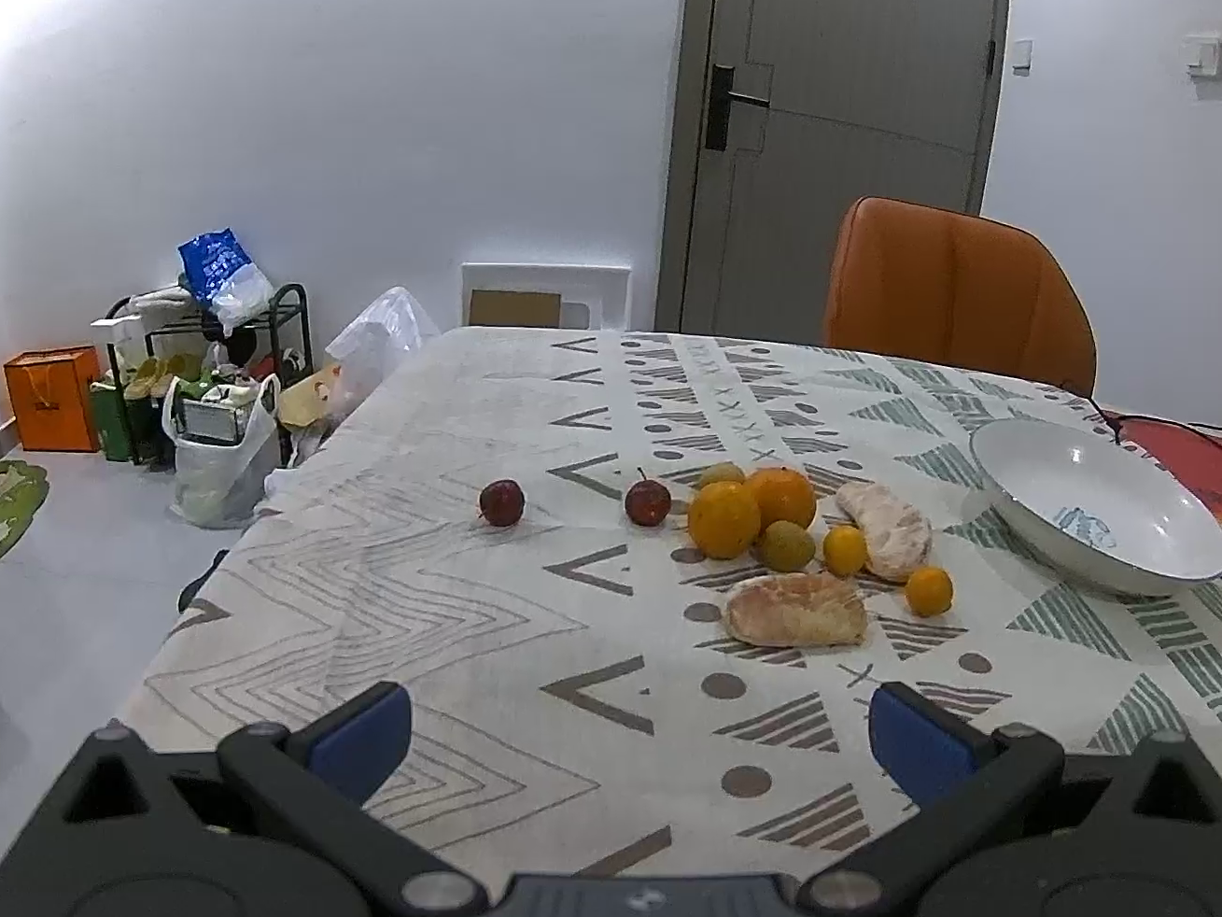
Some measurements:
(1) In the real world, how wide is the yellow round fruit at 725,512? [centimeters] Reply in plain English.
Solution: From the image, the width of the yellow round fruit at 725,512 is estimated at 3.7 centimeters.
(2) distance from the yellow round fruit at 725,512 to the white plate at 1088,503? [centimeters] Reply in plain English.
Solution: The yellow round fruit at 725,512 and the white plate at 1088,503 are 30.5 centimeters apart.
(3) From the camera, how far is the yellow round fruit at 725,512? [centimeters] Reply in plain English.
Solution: The camera is separated from the yellow round fruit at 725,512 by 34.6 centimeters.
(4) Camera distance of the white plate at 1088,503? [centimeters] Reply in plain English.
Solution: Measured from the camera, the white plate at 1088,503 is 44.1 centimeters away.
